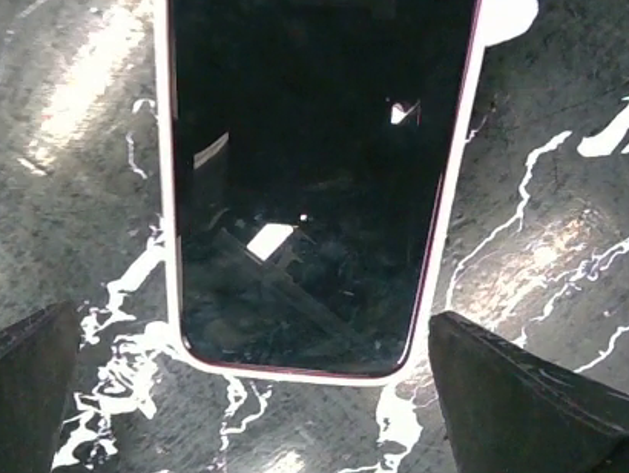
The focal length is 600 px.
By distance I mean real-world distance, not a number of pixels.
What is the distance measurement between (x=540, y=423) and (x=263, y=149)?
9.0 centimetres

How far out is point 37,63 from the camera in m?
0.152

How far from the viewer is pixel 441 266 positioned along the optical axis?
0.179 m

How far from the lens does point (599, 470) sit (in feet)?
0.248

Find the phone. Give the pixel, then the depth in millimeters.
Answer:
(316, 131), 147 millimeters

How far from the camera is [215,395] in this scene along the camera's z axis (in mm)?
202

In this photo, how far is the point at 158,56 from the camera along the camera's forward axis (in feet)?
0.459

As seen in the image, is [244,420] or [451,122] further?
[244,420]

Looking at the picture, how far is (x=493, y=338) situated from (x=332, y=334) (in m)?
0.063

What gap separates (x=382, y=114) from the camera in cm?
14.5

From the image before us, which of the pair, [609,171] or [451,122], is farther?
[609,171]

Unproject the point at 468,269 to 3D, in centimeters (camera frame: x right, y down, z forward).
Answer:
(4.5, 1.0, 18.0)

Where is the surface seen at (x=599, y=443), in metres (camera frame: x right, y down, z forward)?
(0.035, 0.025, 0.076)

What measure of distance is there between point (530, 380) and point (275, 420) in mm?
126

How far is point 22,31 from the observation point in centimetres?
14.8

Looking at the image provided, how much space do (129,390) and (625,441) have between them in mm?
166

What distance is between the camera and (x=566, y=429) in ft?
0.273

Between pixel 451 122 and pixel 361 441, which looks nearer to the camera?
pixel 451 122
